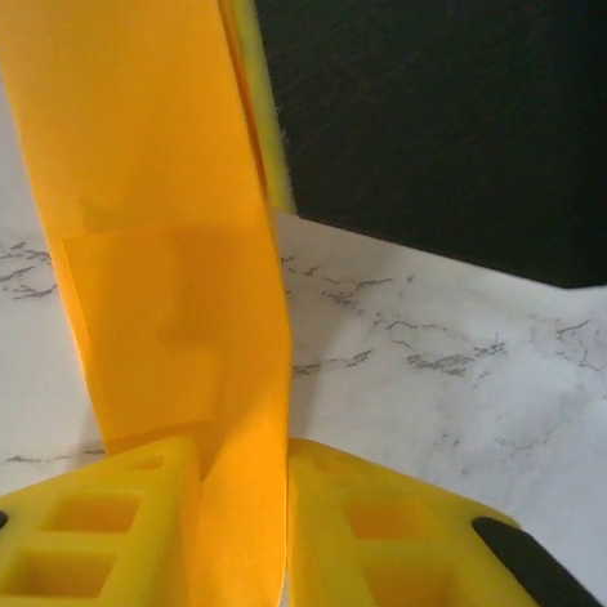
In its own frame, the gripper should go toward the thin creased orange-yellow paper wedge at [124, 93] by 2 cm left and 6 cm up.
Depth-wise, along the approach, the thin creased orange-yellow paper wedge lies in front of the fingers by 3 cm.
